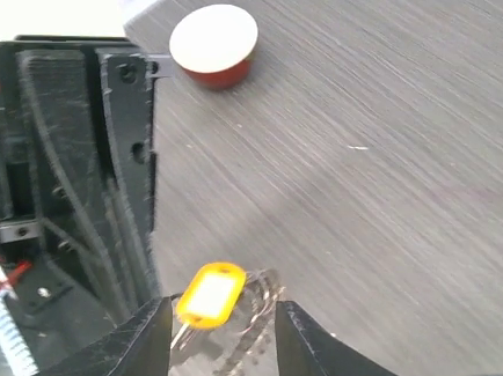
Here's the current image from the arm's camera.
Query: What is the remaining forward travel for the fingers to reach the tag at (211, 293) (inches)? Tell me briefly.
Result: Roughly 1.1 in ahead of the tips.
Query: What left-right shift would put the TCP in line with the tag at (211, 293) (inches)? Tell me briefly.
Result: About 0.2 in left.
